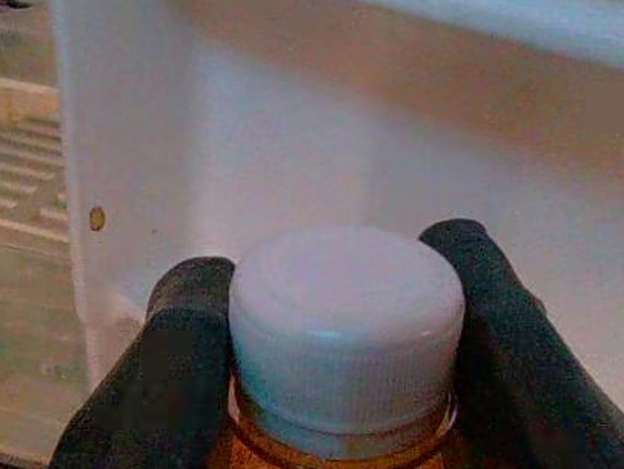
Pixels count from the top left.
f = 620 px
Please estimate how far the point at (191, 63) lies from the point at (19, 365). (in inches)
23.6 in
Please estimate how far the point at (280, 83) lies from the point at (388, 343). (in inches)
9.4 in
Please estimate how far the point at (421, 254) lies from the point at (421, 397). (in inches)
0.7 in
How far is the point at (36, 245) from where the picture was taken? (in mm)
617 mm
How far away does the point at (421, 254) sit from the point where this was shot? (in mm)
79 mm
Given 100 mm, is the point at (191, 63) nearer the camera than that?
no
